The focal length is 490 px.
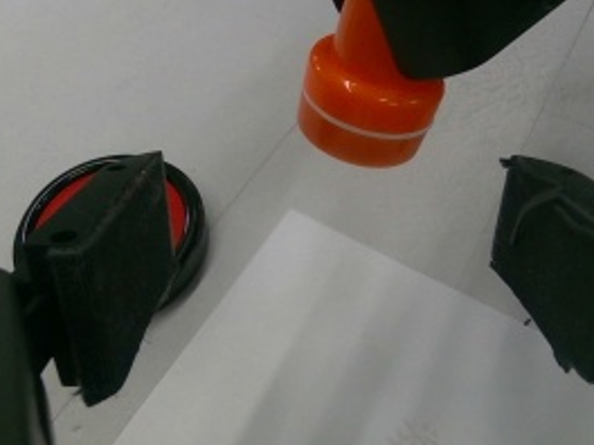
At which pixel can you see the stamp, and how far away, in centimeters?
(370, 102), 8.3 centimeters

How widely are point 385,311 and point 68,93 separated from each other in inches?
7.17

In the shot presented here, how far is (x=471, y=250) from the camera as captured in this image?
18.3 cm

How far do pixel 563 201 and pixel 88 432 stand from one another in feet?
0.48

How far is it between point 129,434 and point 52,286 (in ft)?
0.32

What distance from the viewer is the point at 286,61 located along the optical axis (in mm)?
244

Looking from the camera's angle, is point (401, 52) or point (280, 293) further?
point (280, 293)

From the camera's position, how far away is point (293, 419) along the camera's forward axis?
152 millimetres

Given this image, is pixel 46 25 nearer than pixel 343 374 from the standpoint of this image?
No

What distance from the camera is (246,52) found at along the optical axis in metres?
0.25

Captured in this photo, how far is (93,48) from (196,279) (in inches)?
5.97

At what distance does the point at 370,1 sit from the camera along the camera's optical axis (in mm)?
75

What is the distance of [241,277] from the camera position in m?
0.18

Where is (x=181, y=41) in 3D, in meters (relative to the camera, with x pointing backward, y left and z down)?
(-0.255, 0.060, -0.094)

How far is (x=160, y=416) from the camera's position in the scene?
0.15 meters

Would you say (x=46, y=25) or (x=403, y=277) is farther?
(x=46, y=25)

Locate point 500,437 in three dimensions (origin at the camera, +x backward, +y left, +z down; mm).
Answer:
(-147, -62, 66)

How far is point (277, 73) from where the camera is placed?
0.789 feet
